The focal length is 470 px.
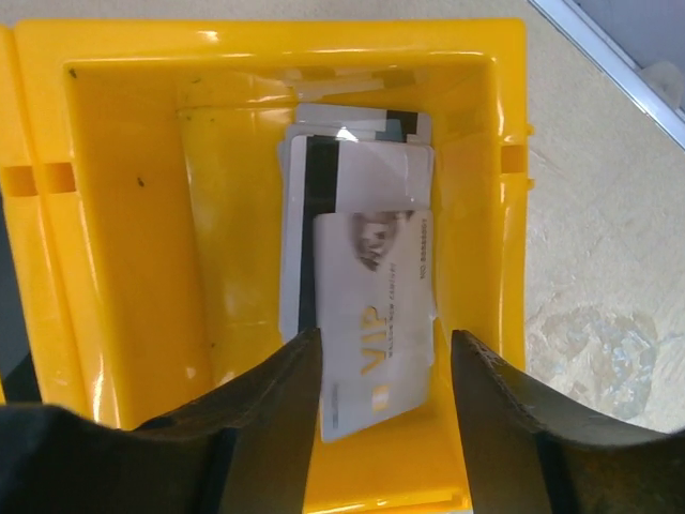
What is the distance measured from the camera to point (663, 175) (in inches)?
7.72

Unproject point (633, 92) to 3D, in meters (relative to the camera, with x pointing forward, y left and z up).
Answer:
(0.194, -0.129, 0.073)

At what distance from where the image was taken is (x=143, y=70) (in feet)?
0.397

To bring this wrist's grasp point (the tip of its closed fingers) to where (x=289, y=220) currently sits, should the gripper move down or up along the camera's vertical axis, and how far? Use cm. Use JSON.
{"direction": "up", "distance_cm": 4.2}

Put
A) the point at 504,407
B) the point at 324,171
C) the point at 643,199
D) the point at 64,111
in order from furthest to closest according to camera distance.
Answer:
1. the point at 643,199
2. the point at 324,171
3. the point at 64,111
4. the point at 504,407

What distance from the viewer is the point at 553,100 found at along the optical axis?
19.0 cm

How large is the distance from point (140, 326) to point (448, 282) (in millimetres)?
103

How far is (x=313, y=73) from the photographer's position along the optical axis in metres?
0.130

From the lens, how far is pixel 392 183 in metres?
0.178

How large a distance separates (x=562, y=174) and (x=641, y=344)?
3.71 inches

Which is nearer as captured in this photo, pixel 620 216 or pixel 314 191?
pixel 314 191

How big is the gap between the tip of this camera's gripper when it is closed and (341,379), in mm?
39

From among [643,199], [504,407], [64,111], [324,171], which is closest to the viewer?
[504,407]

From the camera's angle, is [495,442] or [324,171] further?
[324,171]

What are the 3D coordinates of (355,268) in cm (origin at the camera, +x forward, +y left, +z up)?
(17.5, -0.5, -0.4)

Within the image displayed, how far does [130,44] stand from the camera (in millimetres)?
115

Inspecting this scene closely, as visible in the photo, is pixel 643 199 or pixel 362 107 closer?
pixel 362 107

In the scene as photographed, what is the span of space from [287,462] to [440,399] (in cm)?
12.3

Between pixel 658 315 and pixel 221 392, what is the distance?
21.0cm

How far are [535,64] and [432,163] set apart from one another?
63mm

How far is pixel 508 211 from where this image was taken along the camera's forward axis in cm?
12.6

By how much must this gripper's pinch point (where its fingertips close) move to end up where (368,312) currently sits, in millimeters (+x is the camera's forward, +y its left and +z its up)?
(31, 4, 7)

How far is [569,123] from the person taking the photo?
192 millimetres

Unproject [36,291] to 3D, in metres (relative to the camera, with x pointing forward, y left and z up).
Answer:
(0.120, 0.073, -0.009)

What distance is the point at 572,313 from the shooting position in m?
0.207

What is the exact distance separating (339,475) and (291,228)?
0.330 ft

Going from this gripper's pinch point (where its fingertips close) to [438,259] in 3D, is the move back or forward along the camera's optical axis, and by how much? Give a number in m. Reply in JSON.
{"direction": "forward", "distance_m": 0.036}
